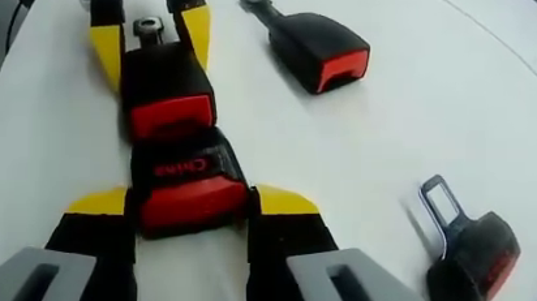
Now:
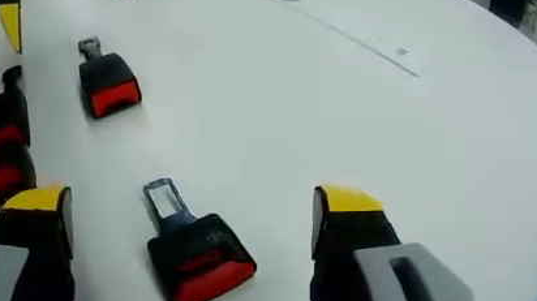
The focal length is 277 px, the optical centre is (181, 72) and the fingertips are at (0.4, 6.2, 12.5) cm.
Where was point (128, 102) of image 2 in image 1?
[350, 77]
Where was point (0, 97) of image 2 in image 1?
[140, 53]
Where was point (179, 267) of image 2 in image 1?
[487, 276]
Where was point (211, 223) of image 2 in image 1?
[496, 224]
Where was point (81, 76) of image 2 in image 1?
[280, 36]
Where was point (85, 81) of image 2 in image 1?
[303, 43]
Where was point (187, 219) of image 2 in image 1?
[465, 222]
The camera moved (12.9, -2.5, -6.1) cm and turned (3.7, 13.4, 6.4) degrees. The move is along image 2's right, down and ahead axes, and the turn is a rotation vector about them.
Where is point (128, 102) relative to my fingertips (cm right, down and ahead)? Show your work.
Match in image 1: (350, 77)
Lens distortion: too large to triangulate
Estimated depth: about 25.3 cm
Right of the camera: about -5.0 cm
Down from the camera: about 2.8 cm
Offset = (right, down, depth) - fingertips = (-5.0, 2.8, 25.3) - (0.4, 6.2, 12.5) = (-5.4, -3.4, 12.8) cm
Between the fingers? no
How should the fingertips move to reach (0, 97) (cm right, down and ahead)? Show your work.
Match in image 1: (140, 53)
Lens distortion: too large to triangulate
Estimated depth: about 24.4 cm
Right of the camera: about -19.0 cm
Down from the camera: about 2.6 cm
Offset = (right, down, depth) - fingertips = (-19.0, 2.6, 24.4) - (0.4, 6.2, 12.5) = (-19.4, -3.6, 11.9) cm
Between the fingers? no
